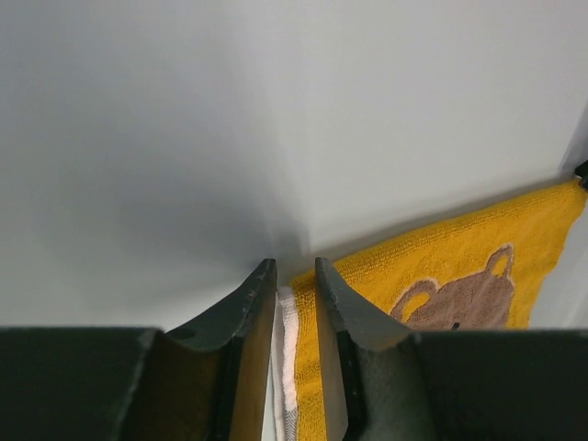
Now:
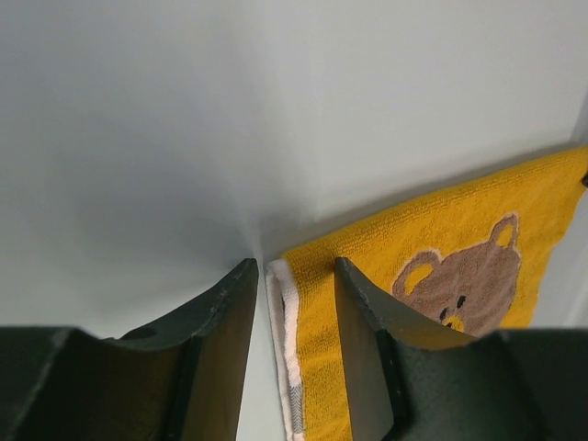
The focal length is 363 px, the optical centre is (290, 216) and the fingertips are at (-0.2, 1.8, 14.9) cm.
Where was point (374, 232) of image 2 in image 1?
[376, 263]
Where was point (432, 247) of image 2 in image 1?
[430, 276]
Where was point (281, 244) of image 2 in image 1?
[289, 270]
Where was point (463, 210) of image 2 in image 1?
[461, 242]
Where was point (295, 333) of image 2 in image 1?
[293, 359]
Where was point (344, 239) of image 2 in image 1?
[347, 269]
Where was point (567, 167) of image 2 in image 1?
[560, 201]
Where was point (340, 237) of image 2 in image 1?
[343, 267]
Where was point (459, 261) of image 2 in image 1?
[455, 289]
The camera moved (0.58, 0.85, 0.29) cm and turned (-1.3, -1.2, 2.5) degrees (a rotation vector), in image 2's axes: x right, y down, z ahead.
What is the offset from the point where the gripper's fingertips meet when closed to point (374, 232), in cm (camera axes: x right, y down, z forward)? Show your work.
Same point in image 1: (376, 263)
Lens distortion: small
Without the rotation = (376, 263) rotated by (1.3, 1.2, -2.5) degrees = (386, 251)
Shift in y = 251 − 232 = 19 px
Pixels from centre = 251 − 216 = 35 px
Depth = (focal length × move down − pixels from centre × move ahead) / shift = (363 × 0.85 − 35 × 0.29) / 19 = (308.55 − 10.15) / 19 = 298.4 / 19 = 15.7 cm
Right of the camera = (x − centre x) × depth / focal length = (374 − 290) × 15.7 / 363 = 3.6 cm
Down from the camera = (y − centre y) × depth / focal length = (232 − 216) × 15.7 / 363 = 0.7 cm
From the fingertips = (right, down, depth) − fingertips = (3.6, 0.7, 15.7) − (-0.2, 1.8, 14.9) = (3.8, -1.1, 0.8) cm
Between the fingers? maybe
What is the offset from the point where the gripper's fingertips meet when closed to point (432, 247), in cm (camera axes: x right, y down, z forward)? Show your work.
Same point in image 1: (430, 276)
Lens distortion: small
Without the rotation = (430, 276) rotated by (1.3, 1.2, -2.5) degrees = (441, 262)
Shift in y = 262 − 247 = 15 px
Pixels from centre = 262 − 216 = 46 px
Depth = (focal length × move down − pixels from centre × move ahead) / shift = (363 × 0.85 − 46 × 0.29) / 15 = (308.55 − 13.34) / 15 = 295.21 / 15 = 19.7 cm
Right of the camera = (x − centre x) × depth / focal length = (432 − 290) × 19.7 / 363 = 7.7 cm
Down from the camera = (y − centre y) × depth / focal length = (247 − 216) × 19.7 / 363 = 1.7 cm
From the fingertips = (right, down, depth) − fingertips = (7.7, 1.7, 19.7) − (-0.2, 1.8, 14.9) = (7.9, -0.1, 4.8) cm
Between the fingers? no
